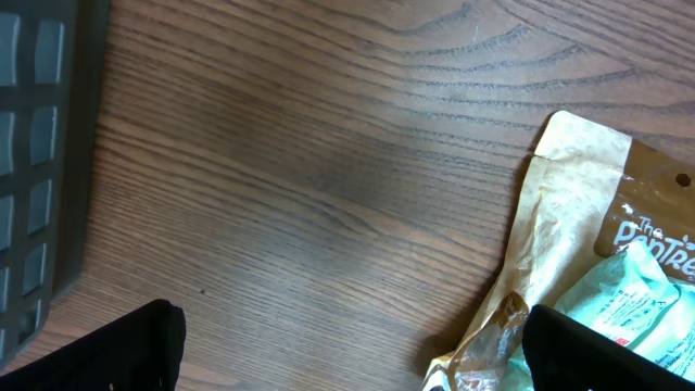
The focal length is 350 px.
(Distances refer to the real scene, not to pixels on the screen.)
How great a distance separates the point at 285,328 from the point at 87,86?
18.9 cm

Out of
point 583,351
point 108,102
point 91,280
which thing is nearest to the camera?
point 583,351

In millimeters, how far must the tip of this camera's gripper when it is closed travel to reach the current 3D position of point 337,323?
156

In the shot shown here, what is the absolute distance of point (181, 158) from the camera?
0.695ft

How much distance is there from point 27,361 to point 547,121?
40.0 centimetres

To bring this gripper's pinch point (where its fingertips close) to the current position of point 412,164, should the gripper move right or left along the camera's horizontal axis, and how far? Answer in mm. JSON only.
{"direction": "right", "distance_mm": 38}

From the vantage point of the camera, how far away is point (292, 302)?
23.9 centimetres

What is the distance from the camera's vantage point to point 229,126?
20.4cm

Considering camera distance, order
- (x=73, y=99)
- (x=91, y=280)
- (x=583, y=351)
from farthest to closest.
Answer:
(x=91, y=280)
(x=73, y=99)
(x=583, y=351)

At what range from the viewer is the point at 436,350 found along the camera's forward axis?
0.244 meters

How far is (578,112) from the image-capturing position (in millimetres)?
191

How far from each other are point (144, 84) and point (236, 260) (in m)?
0.118

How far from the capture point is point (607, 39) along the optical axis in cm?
18.0

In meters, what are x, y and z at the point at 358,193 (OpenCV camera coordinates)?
(0.006, -0.002, 0.213)

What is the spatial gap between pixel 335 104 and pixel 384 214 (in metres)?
0.071

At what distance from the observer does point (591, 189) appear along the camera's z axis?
188 millimetres

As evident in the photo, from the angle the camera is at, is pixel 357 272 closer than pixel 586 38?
No

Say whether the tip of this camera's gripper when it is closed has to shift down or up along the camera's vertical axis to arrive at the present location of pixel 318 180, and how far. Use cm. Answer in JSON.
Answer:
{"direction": "up", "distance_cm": 4.3}

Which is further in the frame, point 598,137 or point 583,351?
point 598,137

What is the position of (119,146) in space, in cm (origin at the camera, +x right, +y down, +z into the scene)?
(-13.8, -3.0, 21.1)

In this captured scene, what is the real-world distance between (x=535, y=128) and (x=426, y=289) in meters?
0.117

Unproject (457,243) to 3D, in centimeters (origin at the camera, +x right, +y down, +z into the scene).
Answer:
(6.7, 2.9, 21.9)

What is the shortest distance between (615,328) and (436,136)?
128 millimetres

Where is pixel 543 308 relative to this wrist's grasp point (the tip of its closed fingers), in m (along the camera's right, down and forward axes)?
(0.050, -0.005, -0.007)

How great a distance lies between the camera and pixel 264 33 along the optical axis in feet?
0.617

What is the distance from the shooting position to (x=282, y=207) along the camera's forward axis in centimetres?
21.8
